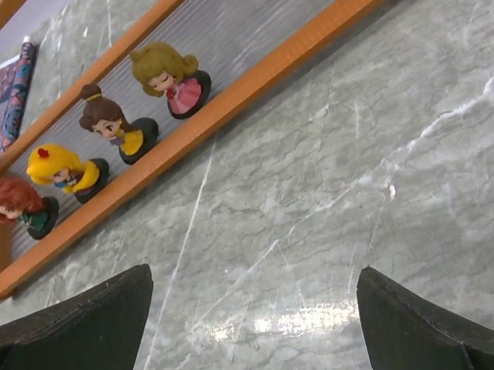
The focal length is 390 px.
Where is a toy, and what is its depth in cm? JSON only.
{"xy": [161, 69], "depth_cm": 28.3}
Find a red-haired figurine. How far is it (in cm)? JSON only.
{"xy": [9, 200], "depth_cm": 34.4}
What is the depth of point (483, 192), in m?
0.213
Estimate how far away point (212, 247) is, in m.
0.297
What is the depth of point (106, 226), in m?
0.369
